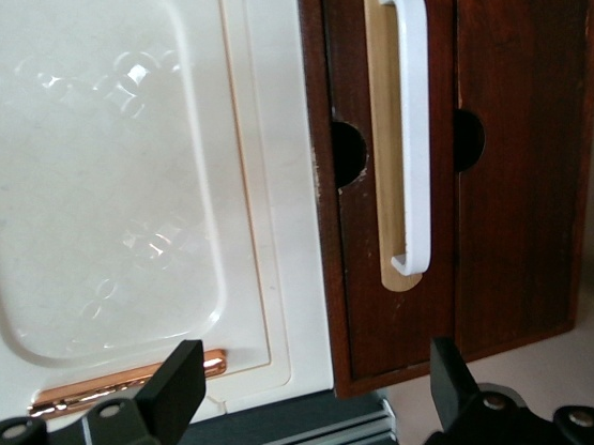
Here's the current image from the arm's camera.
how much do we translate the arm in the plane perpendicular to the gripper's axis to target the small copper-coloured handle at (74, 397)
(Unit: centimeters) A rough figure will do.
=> left by 14; down by 8
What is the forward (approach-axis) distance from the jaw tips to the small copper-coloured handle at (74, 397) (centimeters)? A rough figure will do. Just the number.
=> 6
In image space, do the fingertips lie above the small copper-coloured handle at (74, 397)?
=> yes
